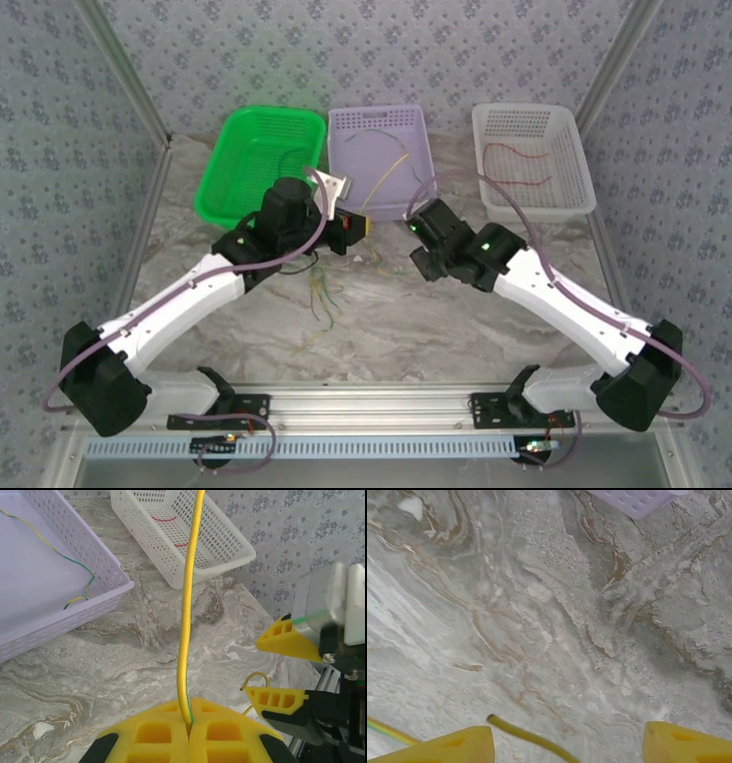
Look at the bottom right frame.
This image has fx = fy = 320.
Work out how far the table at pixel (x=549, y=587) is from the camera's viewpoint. approx. 11.6 inches
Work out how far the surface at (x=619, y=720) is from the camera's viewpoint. approx. 11.7 inches
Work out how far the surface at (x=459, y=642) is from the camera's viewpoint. approx. 10.8 inches
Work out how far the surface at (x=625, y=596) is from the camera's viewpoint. approx. 12.2 inches
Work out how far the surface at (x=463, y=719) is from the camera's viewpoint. approx. 10.6 inches
